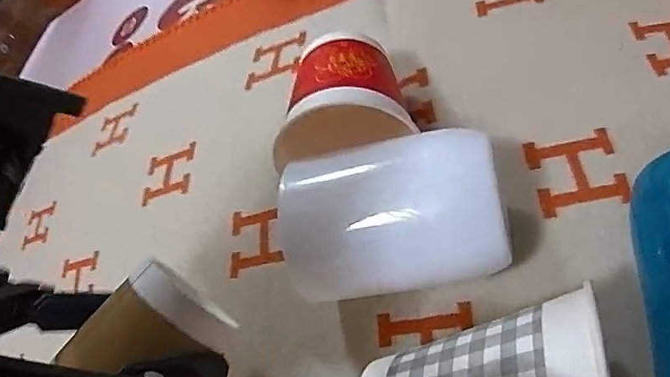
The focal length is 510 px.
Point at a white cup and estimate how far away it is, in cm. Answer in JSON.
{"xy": [409, 213], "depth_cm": 19.1}
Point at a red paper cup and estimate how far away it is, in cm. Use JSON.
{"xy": [345, 103], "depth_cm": 20.8}
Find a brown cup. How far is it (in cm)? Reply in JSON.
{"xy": [155, 314], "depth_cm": 19.0}
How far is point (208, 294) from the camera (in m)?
0.291
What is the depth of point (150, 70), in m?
0.439
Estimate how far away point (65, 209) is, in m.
0.413
